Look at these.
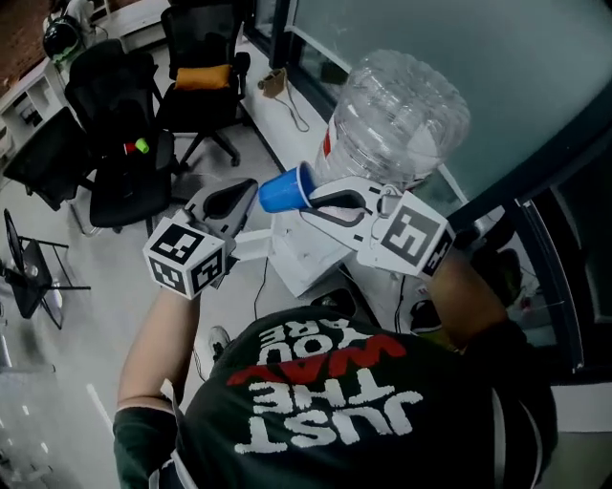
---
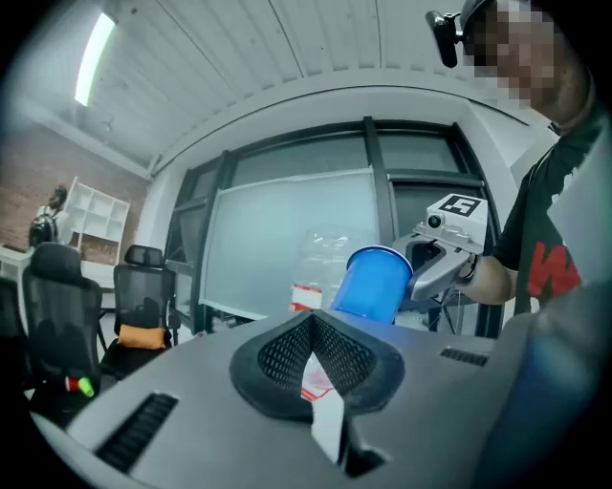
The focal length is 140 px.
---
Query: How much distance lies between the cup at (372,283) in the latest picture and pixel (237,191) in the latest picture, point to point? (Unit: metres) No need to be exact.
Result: Approximately 1.6 m.
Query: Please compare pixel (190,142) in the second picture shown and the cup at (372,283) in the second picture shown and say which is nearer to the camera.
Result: The cup at (372,283) in the second picture shown.
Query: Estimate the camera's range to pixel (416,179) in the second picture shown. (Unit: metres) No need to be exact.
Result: Approximately 0.8 m.
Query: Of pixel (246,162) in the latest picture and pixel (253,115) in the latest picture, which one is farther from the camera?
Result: Pixel (246,162) in the latest picture.
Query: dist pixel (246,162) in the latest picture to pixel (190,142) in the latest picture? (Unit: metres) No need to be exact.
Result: Approximately 0.9 m.
